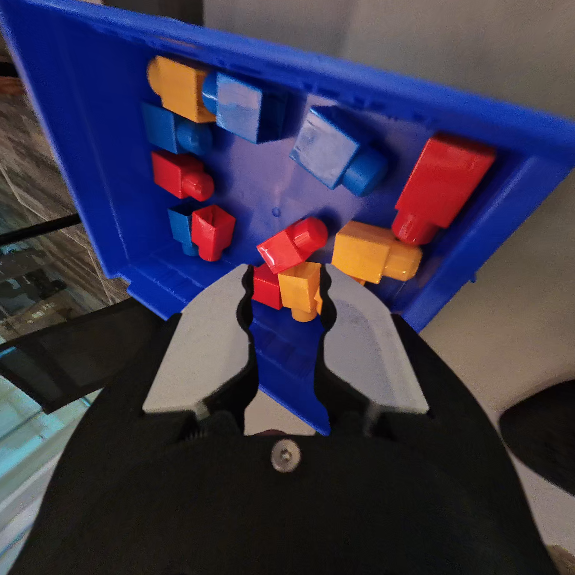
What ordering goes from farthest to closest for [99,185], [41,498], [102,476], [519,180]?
[41,498], [99,185], [519,180], [102,476]

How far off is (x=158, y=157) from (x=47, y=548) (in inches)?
10.36

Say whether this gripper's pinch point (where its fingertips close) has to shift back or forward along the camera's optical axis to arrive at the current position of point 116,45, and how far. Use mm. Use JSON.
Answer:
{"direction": "forward", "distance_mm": 33}

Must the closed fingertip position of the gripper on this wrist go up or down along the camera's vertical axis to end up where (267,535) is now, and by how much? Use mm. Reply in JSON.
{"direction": "down", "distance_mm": 51}

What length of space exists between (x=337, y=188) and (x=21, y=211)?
15.251 ft

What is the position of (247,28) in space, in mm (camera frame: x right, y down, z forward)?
(-28, -178, 166)

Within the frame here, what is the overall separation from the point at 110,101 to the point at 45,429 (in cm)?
538.4

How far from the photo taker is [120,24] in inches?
4.03

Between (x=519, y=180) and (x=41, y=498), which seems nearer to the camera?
(x=519, y=180)

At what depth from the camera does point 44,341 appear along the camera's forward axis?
0.712 m

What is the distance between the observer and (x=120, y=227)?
24.8 centimetres

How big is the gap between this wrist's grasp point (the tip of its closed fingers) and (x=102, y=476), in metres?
0.112

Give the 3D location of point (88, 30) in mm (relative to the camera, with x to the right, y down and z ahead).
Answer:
(-134, -172, 162)

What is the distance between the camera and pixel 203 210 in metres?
0.250

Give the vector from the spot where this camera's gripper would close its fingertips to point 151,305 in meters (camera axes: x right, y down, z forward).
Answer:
(-0.139, 0.029, 0.105)

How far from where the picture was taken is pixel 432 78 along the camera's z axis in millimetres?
133

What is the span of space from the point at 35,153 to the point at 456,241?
3.162m

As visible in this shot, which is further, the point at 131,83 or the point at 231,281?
the point at 131,83

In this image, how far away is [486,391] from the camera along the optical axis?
0.703ft

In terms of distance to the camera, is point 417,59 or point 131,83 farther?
point 131,83

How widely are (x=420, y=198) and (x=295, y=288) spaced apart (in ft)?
0.400

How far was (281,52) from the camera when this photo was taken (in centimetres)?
7.6

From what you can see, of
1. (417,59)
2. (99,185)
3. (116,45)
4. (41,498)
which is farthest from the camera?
(41,498)

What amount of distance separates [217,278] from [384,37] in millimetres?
240

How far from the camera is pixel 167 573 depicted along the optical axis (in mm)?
36

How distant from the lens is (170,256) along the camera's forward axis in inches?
11.61

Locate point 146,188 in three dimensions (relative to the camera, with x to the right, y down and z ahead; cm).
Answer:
(-14.5, -10.2, 24.8)
